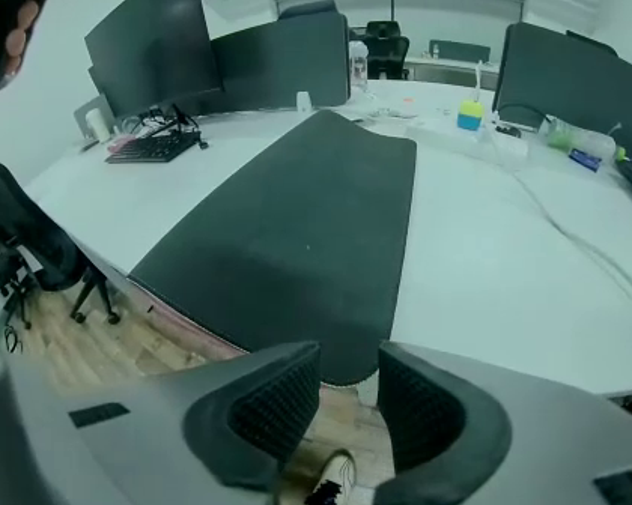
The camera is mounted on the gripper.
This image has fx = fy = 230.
Q: Compared with the point at (510, 218), is the point at (357, 18) closer to the camera? (Y/N)
A: N
Q: So how far is the point at (357, 18) from the point at (357, 119)?
A: Roughly 345.2 centimeters
Q: Which one is more in the foreground, the point at (387, 83) or the point at (357, 119)?
A: The point at (357, 119)
Q: Which would the camera see as farther away: the point at (321, 328) or the point at (316, 105)?
A: The point at (316, 105)
Q: how far apart the point at (316, 105) and the point at (321, 328)
A: Roughly 60.6 centimeters
Q: what depth is the point at (521, 92) at
A: Roughly 30.9 centimeters
Q: Not the pixel distance, the real one: how far is the point at (521, 92) from the point at (510, 218)?
A: Roughly 41.1 centimeters
